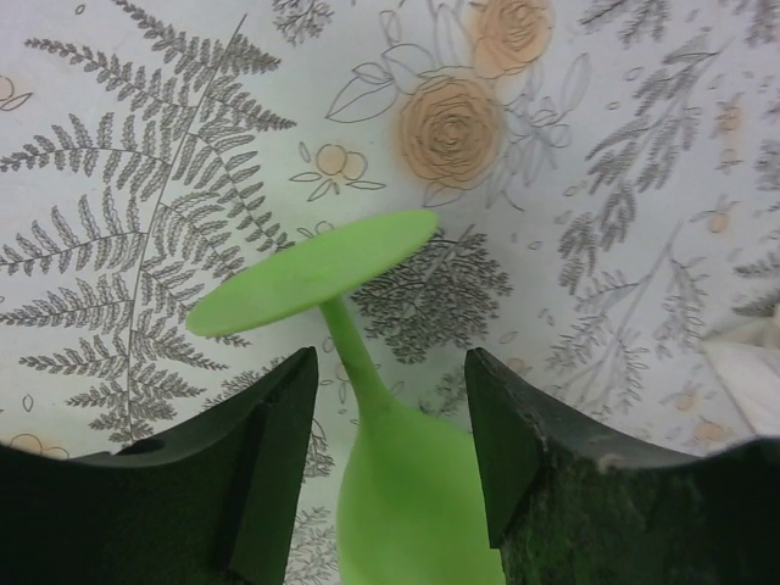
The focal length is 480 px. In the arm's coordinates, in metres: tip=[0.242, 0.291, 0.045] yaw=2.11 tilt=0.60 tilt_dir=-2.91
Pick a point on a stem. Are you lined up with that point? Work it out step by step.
Stem: pixel (347, 344)
Spot straight below the gripper: (372, 316)
Offset right in the picture ≈ -0.011 m
Offset up in the picture ≈ -0.005 m
Picture right, in the arm's axes = (cos(yaw), sin(yaw)) = (cos(2.11), sin(2.11)) = (-0.513, 0.858)
Picture up, in the arm's axes = (-sin(yaw), cos(yaw)) = (-0.858, -0.513)
Move = offset right × picture right + offset up × picture up = -0.011 × (-0.513, 0.858) + (-0.005) × (-0.858, -0.513) = (0.010, -0.007) m
Target = tip + move = (0.242, 0.291) + (0.010, -0.007) = (0.252, 0.284) m
Distance to move = √(0.010² + (-0.007)²) = 0.012 m
Lined up (within 0.02 m)? 0.012 < 0.02, so yes
